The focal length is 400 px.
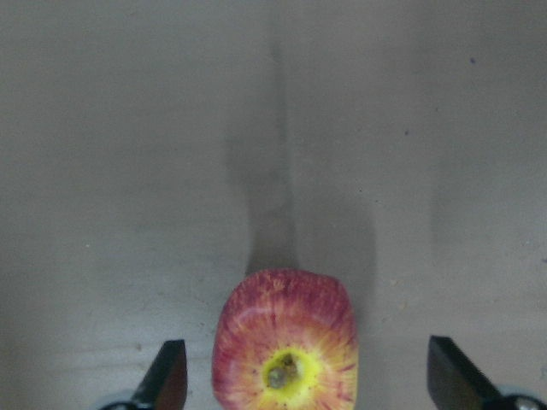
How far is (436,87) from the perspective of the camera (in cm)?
19.7

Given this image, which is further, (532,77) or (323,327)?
(532,77)

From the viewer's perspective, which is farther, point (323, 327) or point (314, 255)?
point (314, 255)

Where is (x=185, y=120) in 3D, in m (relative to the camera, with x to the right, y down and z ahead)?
(-0.044, -0.043, 0.199)

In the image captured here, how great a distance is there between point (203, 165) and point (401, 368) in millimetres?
151

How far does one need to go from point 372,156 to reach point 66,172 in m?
0.155

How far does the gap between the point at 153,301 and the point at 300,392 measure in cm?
9.7

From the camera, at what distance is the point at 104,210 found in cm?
20.3

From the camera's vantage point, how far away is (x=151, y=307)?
8.24 inches

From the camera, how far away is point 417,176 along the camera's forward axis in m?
0.202

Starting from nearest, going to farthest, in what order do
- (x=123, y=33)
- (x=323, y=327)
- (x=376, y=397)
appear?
1. (x=323, y=327)
2. (x=123, y=33)
3. (x=376, y=397)

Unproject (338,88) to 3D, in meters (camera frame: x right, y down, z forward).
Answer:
(0.031, -0.059, 0.197)

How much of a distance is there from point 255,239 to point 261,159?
0.041 m

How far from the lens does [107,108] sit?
0.649ft

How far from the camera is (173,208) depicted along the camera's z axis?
0.203 m

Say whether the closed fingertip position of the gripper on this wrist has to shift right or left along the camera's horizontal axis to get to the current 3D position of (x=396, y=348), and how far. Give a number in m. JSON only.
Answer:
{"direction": "right", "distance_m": 0.053}

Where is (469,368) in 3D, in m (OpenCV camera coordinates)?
(0.059, 0.049, 0.120)

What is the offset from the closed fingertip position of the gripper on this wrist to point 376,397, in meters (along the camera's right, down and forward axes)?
(0.043, 0.046, 0.055)

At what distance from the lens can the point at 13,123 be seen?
198 mm

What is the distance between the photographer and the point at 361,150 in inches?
7.88

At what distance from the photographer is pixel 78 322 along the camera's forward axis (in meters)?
0.210

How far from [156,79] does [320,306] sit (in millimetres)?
134

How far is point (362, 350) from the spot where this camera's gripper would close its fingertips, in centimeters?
6.5

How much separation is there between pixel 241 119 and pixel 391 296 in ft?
0.396

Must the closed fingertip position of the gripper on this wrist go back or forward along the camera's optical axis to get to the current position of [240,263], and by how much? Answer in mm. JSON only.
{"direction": "forward", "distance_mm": 46}

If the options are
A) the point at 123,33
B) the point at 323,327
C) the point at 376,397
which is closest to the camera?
the point at 323,327

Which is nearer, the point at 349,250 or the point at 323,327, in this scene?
the point at 323,327
